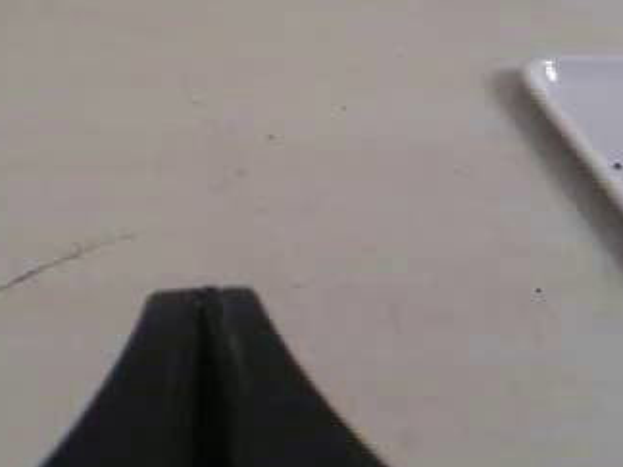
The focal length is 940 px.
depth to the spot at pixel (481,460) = 0.348 m
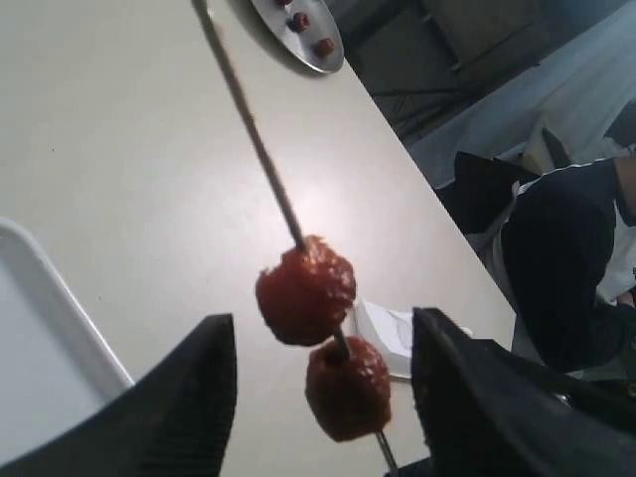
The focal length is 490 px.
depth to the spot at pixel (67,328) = 0.294 m
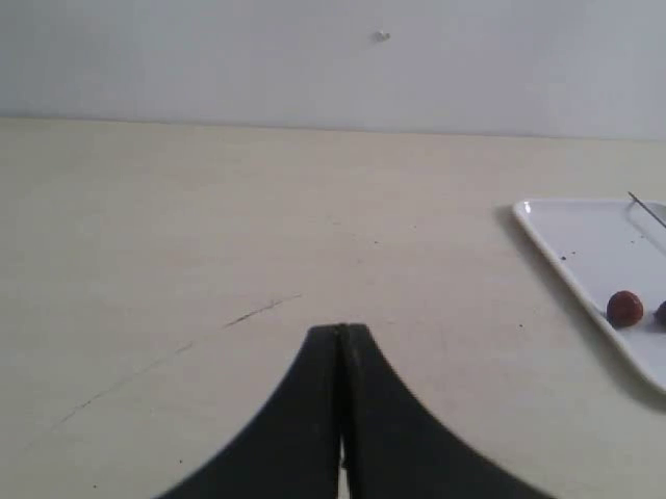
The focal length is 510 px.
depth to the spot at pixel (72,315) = 0.370 m
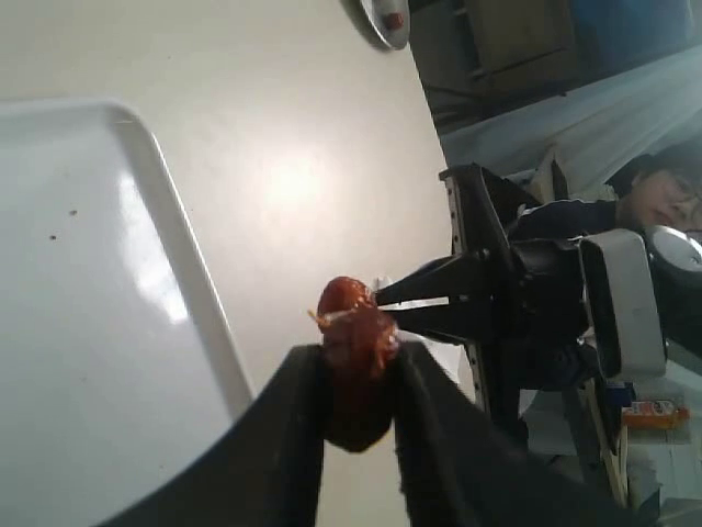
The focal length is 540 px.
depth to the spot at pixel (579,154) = 2.014 m
